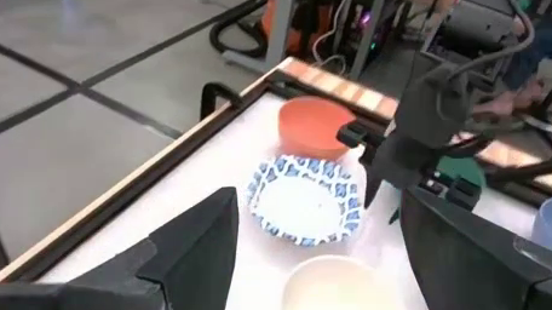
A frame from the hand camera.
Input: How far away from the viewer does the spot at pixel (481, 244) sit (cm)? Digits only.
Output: 7.0
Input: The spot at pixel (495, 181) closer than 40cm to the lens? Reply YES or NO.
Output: NO.
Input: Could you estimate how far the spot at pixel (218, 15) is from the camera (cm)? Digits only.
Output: 360.9
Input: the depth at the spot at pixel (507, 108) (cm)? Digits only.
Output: 248.2
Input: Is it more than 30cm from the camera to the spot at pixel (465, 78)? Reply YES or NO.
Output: YES.
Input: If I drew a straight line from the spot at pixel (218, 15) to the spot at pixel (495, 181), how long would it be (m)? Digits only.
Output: 3.272
